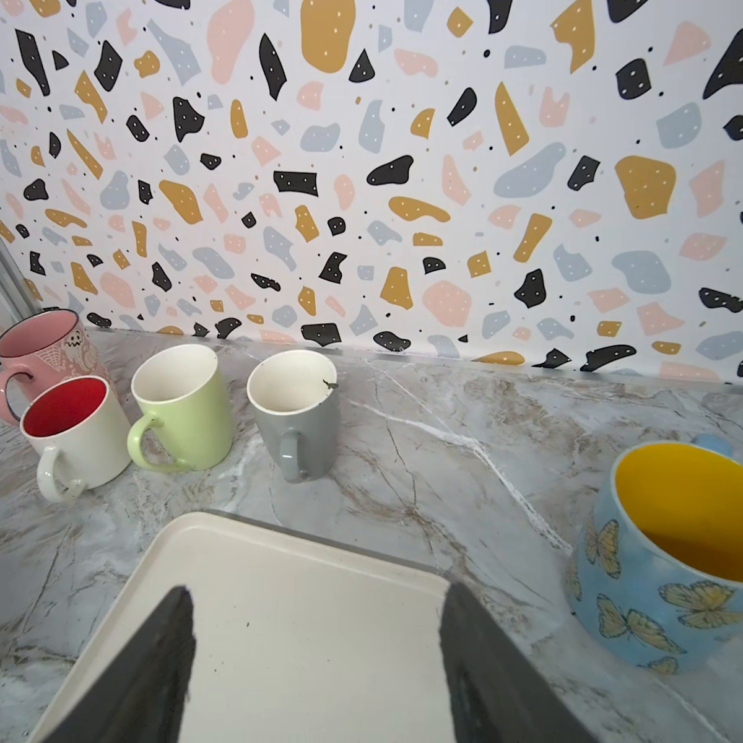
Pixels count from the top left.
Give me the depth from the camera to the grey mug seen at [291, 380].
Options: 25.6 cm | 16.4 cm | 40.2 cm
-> 40.2 cm
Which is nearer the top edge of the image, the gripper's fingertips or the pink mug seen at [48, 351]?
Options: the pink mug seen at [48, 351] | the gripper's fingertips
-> the pink mug seen at [48, 351]
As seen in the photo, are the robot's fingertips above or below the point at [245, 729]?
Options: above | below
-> above
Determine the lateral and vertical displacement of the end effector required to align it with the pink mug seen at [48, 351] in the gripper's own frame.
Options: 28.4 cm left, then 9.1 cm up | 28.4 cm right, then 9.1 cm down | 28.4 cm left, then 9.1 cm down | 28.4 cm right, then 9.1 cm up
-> 28.4 cm left, then 9.1 cm down
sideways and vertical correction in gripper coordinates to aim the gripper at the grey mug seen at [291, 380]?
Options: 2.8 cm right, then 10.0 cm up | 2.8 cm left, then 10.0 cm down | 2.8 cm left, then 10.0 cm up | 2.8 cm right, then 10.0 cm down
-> 2.8 cm left, then 10.0 cm down
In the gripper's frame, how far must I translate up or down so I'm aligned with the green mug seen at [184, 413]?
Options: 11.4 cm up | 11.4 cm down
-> 11.4 cm down
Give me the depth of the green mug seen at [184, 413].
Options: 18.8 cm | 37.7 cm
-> 37.7 cm
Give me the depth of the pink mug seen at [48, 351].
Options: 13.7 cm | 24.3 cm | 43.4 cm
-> 43.4 cm
